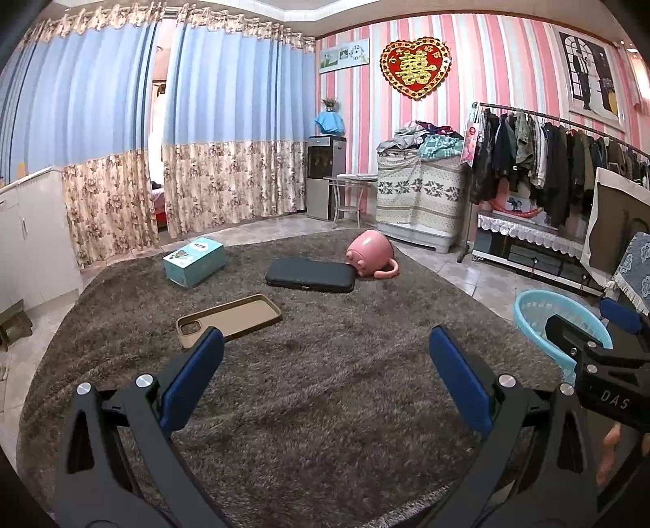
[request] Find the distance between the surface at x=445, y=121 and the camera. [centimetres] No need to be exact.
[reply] 202 centimeters from the camera.
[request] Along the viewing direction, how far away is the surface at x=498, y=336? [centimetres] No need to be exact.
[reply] Close to 28 centimeters.
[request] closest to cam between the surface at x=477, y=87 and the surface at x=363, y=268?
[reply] It's the surface at x=363, y=268.
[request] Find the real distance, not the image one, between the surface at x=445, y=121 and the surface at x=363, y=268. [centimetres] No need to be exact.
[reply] About 238 centimeters.
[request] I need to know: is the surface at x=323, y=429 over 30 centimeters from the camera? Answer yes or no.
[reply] No.
